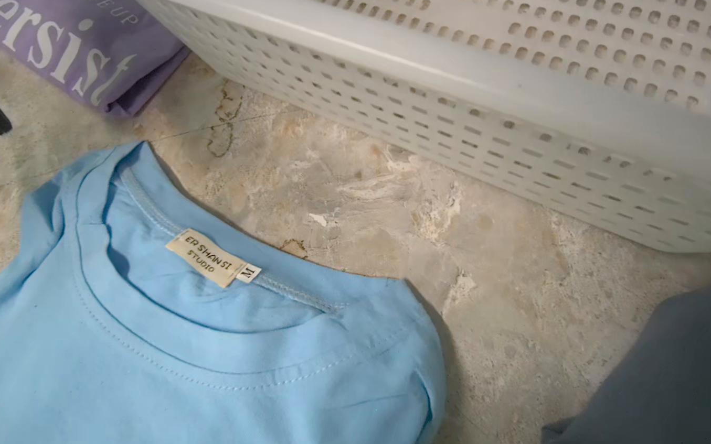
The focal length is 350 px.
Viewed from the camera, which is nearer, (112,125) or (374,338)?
(374,338)

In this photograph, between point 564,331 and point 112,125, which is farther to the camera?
point 112,125

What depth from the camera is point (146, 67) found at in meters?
0.22

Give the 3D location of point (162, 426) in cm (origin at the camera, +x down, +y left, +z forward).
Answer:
(9.1, 9.3, 15.9)

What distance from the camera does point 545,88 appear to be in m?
0.10

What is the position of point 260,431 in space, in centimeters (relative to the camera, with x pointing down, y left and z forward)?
(8.9, 4.4, 15.5)

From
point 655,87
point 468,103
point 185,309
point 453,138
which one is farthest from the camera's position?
point 655,87

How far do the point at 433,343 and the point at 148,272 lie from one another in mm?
150

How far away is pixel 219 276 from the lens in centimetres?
17.8

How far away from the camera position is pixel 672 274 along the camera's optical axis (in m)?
0.17

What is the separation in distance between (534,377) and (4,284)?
284 mm

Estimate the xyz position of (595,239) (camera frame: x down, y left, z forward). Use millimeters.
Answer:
(8, -110, 171)

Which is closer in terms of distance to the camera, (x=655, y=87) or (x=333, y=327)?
(x=333, y=327)

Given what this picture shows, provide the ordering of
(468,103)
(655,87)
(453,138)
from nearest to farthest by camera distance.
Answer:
1. (468,103)
2. (453,138)
3. (655,87)

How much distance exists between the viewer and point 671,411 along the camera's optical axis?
0.487 feet

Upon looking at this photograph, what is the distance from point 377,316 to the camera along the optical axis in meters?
0.17

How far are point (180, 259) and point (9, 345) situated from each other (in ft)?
0.35

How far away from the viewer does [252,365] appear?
16.3 cm

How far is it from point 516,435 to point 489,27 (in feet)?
0.67

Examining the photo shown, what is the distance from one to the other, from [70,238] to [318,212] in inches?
5.71

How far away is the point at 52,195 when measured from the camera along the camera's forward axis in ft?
0.66

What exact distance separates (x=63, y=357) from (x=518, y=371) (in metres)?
0.23

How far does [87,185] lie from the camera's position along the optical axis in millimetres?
199
